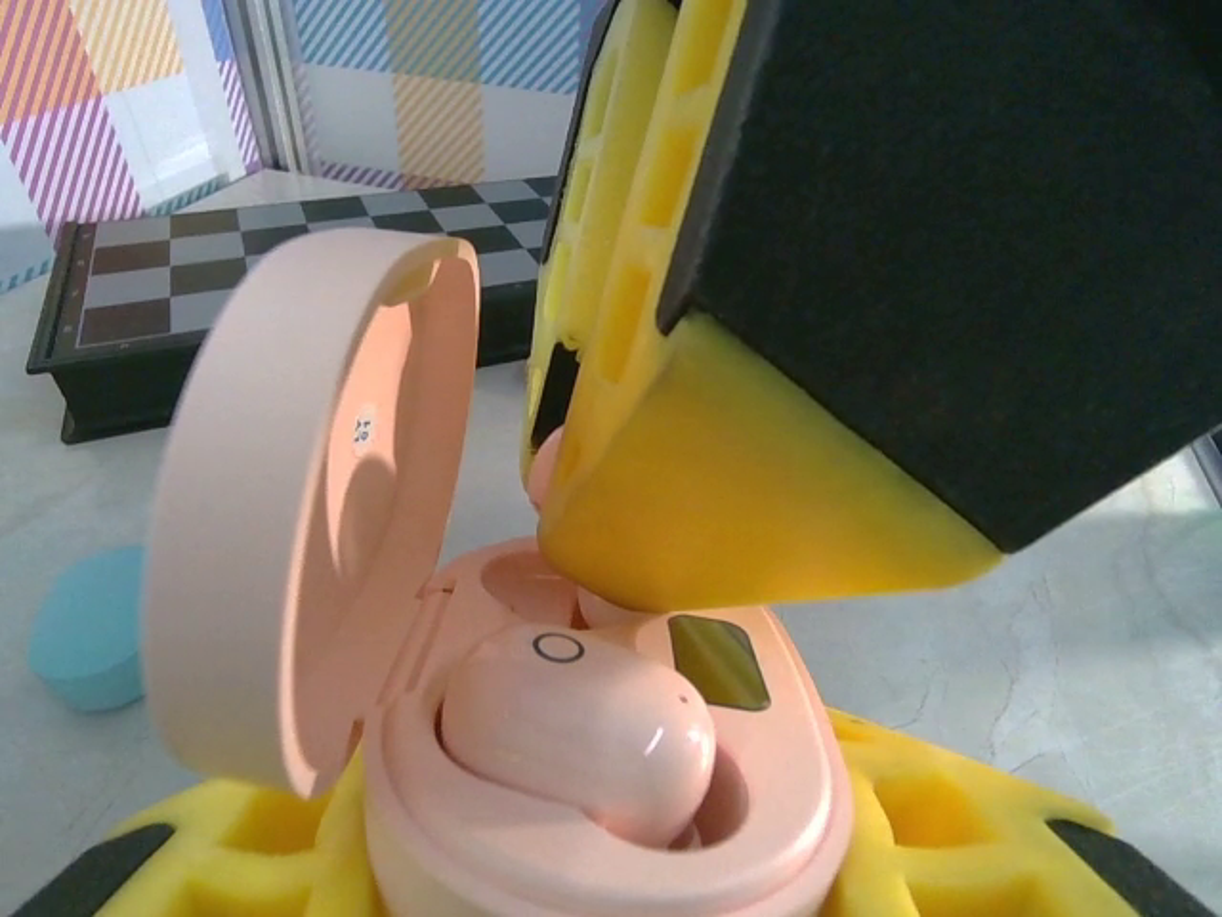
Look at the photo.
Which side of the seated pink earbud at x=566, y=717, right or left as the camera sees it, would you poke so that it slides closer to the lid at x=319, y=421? right
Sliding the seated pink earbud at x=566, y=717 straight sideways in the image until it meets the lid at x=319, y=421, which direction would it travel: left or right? left
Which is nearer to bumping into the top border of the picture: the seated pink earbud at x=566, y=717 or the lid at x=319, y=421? the lid
